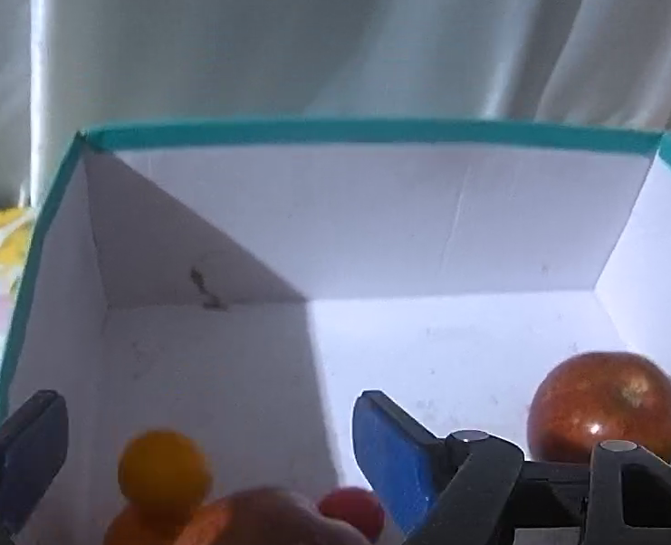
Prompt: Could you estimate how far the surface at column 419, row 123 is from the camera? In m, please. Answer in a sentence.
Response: From the viewpoint of this photo, the surface at column 419, row 123 is 0.286 m away.

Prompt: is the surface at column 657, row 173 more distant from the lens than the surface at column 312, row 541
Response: yes

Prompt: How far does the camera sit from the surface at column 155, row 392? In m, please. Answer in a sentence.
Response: Relative to the camera, the surface at column 155, row 392 sits at a depth of 0.294 m.

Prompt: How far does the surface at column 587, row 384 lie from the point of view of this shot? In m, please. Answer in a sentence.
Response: The surface at column 587, row 384 appears at a camera distance of 0.262 m.

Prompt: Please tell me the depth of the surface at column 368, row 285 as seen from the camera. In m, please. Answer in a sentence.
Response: The camera is separated from the surface at column 368, row 285 by 0.347 m.

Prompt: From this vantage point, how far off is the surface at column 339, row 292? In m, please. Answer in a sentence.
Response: The camera sees the surface at column 339, row 292 at a depth of 0.346 m.

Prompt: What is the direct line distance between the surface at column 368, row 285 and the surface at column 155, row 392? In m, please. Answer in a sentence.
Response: The actual distance between the surface at column 368, row 285 and the surface at column 155, row 392 is close to 0.120 m.

